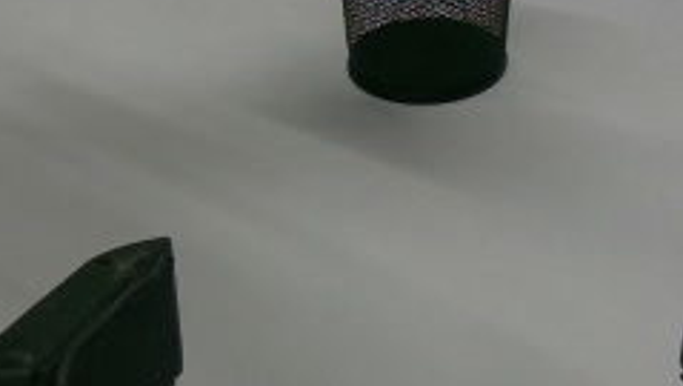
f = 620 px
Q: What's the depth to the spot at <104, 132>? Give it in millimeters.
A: 310 mm
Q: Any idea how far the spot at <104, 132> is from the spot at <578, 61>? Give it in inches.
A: 9.5 in
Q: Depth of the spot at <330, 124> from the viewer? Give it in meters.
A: 0.296 m
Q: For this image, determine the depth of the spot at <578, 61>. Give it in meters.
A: 0.317 m
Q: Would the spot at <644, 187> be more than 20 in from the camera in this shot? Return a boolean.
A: False
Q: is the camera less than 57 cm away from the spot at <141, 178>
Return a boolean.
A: True
